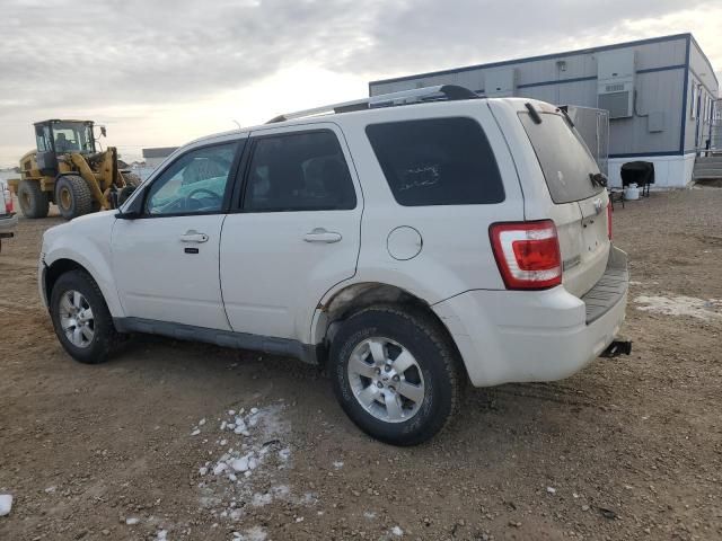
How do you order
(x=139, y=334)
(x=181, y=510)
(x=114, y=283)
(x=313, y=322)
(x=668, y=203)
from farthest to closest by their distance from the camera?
(x=668, y=203)
(x=139, y=334)
(x=114, y=283)
(x=313, y=322)
(x=181, y=510)

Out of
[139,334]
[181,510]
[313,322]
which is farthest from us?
[139,334]

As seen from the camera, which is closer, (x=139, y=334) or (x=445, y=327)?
(x=445, y=327)

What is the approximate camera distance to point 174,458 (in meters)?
3.31

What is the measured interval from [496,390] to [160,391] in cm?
247

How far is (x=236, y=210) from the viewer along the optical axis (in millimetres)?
3760

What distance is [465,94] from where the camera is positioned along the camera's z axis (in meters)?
3.32

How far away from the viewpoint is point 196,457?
3.31 m

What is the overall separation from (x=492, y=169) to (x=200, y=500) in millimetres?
2247

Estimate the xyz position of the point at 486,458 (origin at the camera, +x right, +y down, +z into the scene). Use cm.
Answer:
(70, 104, 316)

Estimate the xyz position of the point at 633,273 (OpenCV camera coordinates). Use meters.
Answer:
(3.51, 0.04, 7.31)

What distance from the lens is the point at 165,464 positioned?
324 cm

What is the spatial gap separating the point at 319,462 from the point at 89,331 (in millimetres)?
2610

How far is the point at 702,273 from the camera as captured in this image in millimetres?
7113

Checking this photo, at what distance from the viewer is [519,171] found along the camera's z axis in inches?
111

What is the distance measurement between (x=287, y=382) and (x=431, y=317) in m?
1.60

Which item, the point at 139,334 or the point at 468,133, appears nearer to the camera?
the point at 468,133

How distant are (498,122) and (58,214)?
22.5 metres

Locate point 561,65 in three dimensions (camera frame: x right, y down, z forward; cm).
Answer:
(674, -690, 1914)

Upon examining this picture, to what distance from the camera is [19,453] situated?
344 centimetres

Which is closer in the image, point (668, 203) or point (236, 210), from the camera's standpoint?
point (236, 210)

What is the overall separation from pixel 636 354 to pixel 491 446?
193 centimetres

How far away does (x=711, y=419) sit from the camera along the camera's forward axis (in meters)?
3.44
